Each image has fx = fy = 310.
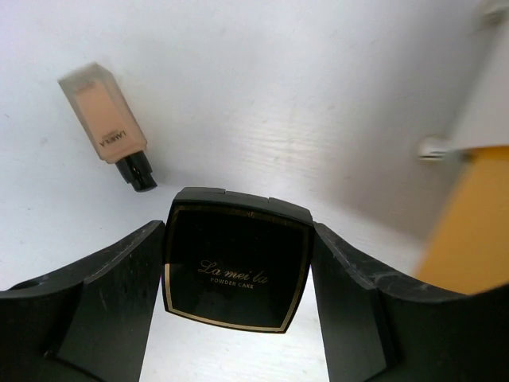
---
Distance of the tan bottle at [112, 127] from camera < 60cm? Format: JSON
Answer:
{"answer": true}
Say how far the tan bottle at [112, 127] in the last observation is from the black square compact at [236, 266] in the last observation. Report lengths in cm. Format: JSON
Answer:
{"answer_cm": 15.1}
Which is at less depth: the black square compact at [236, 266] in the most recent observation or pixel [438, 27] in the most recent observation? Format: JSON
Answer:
{"answer": "black square compact at [236, 266] in the most recent observation"}
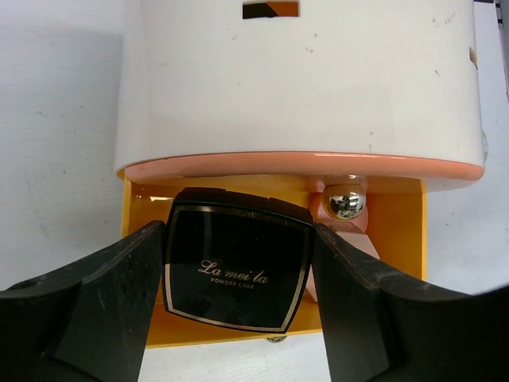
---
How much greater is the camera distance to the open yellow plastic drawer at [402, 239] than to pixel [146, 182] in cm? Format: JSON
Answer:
{"answer_cm": 9.4}
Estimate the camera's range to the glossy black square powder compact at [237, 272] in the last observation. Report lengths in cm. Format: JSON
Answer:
{"answer_cm": 13.6}
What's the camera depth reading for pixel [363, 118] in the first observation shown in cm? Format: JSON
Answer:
{"answer_cm": 26.7}
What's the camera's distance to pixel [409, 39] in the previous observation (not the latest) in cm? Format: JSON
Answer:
{"answer_cm": 25.9}
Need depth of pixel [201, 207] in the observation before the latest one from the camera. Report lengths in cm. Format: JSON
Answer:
{"answer_cm": 13.7}
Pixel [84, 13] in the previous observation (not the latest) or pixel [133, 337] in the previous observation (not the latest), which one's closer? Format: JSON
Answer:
{"answer": "pixel [133, 337] in the previous observation (not the latest)"}
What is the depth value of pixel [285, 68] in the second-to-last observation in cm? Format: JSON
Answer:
{"answer_cm": 25.8}
